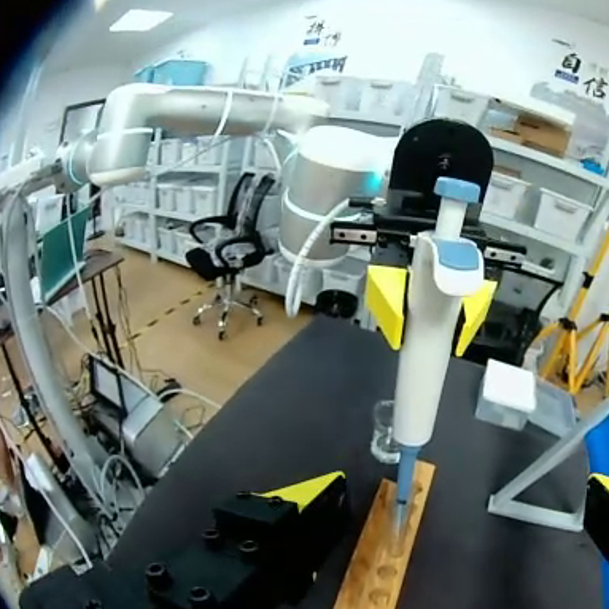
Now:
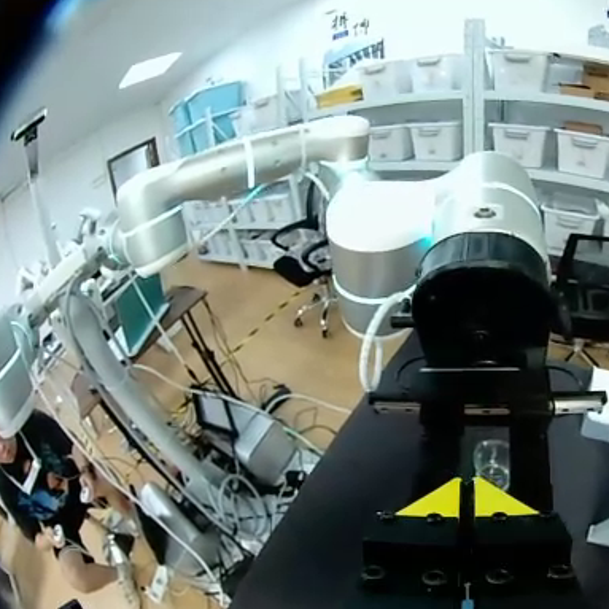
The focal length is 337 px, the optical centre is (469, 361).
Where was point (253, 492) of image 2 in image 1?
[136, 481]
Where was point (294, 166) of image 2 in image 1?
[258, 128]
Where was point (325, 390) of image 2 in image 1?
[215, 390]
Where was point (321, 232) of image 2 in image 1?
[237, 230]
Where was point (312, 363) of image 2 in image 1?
[205, 362]
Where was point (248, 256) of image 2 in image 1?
[161, 247]
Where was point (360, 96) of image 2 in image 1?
hidden
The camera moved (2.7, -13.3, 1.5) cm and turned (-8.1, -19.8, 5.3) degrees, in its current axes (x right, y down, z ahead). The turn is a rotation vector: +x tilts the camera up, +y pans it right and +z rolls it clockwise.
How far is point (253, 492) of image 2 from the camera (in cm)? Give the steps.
Match in image 1: (136, 481)
Lens distortion: too large to triangulate
Depth ≈ 107.8 cm
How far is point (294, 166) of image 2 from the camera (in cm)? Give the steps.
Match in image 1: (258, 128)
Lens distortion: too large to triangulate
Depth ≈ 47.4 cm
